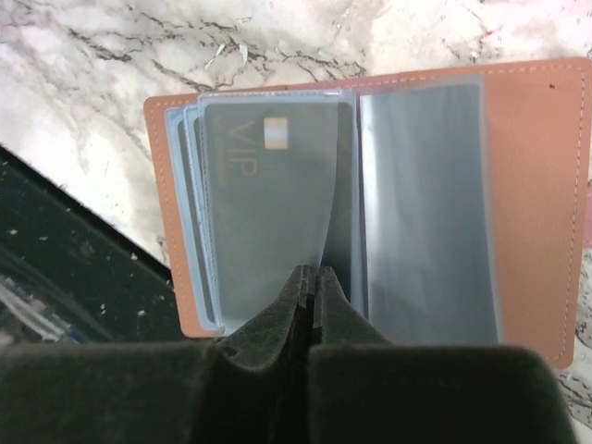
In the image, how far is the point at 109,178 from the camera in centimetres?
18.7

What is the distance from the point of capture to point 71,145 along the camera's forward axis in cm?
18.9

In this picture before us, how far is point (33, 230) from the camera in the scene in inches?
8.23

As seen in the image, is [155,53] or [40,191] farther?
[40,191]

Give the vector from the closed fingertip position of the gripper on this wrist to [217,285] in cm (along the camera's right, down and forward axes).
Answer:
(-3.8, 0.5, 0.9)

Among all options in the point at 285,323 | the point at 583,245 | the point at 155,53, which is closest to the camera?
the point at 285,323

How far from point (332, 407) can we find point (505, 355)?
0.048 feet

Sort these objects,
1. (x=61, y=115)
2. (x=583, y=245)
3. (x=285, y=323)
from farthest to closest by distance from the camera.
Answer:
(x=61, y=115), (x=583, y=245), (x=285, y=323)

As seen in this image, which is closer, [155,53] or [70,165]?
[155,53]

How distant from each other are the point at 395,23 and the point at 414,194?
5.9 centimetres

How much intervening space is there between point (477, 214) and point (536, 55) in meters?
0.055

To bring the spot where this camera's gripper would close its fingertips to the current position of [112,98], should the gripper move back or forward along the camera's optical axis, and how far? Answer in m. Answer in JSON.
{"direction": "forward", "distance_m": 0.027}

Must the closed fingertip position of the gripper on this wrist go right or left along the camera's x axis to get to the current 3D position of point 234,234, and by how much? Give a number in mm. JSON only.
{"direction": "left", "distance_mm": 30}

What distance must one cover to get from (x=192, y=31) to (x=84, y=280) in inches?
5.15

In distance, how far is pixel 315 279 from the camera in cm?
12.8

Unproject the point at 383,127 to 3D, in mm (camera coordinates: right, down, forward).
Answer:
(30, -32, 134)

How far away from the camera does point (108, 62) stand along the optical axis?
17.2cm

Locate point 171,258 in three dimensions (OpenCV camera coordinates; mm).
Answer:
(-54, 16, 180)

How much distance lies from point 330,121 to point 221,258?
2.53 inches

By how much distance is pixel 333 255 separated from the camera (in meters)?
0.143

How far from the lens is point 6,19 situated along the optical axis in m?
0.182

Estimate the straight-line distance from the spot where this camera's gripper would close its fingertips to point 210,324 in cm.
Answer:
5.9

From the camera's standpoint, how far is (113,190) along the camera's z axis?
188 millimetres

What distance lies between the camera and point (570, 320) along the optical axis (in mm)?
137

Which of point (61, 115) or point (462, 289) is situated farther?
point (61, 115)

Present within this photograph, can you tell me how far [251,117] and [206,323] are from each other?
9.1 centimetres

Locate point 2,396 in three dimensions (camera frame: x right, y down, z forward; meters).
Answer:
(-0.023, 0.014, 0.033)
